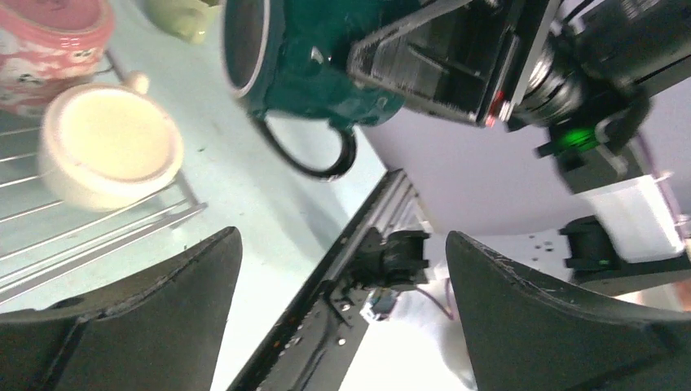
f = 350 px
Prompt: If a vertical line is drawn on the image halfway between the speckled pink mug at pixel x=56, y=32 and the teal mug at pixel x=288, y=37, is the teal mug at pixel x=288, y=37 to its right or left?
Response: right

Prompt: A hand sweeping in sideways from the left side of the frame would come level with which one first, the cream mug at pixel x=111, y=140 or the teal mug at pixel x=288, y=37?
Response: the cream mug

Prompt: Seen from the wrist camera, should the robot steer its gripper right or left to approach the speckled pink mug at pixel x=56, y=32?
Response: left

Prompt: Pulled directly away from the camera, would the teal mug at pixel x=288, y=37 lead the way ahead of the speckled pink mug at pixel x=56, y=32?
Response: no

